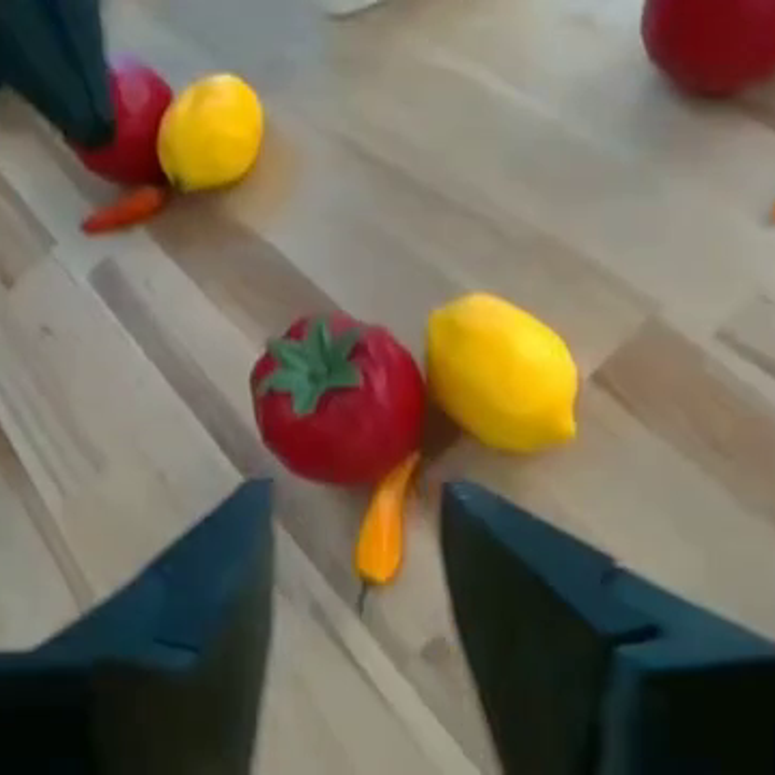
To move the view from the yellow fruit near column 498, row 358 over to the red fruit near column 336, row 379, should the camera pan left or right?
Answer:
Left.
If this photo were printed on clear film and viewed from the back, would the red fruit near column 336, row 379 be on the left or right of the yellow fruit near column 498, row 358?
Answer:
Right.
